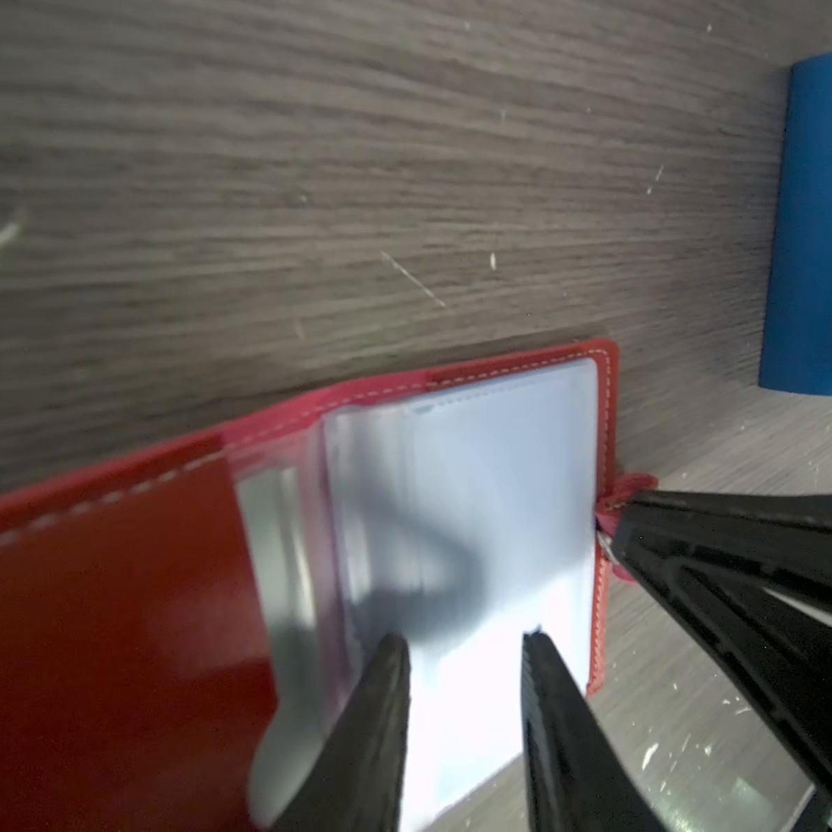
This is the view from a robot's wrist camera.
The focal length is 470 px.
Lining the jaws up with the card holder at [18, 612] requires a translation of 5.7 centimeters to the left and 3.8 centimeters up.
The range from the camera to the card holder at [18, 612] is 6.1 centimeters.
